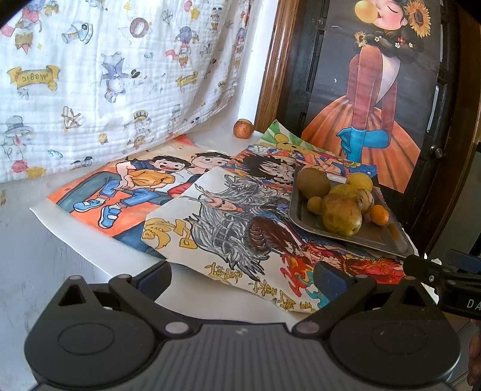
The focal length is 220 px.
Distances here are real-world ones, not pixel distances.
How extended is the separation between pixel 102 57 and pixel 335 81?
36.57 inches

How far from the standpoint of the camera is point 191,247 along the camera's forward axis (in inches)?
7.75

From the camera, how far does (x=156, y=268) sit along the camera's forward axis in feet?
0.363

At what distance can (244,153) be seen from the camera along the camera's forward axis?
0.551 m

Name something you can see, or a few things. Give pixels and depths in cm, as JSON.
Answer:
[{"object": "small yellow-green fruit", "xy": [315, 205], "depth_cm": 32.3}, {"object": "drawings", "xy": [228, 223], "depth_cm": 25.6}]

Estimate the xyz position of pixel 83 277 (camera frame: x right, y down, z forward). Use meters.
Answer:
(-0.070, 0.031, 0.076)

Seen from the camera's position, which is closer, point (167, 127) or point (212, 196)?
point (212, 196)

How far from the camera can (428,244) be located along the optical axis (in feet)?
2.429

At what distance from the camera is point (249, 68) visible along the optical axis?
0.711 m

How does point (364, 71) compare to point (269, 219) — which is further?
point (364, 71)

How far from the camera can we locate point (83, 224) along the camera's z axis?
0.645 ft

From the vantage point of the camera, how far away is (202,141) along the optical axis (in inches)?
23.29

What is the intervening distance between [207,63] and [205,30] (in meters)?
0.083

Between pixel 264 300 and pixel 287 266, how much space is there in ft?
0.177

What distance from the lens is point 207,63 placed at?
417 millimetres

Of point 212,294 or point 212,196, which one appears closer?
point 212,294

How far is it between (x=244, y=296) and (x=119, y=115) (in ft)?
0.963

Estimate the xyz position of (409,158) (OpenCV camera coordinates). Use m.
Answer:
(0.805, -0.238, 0.829)
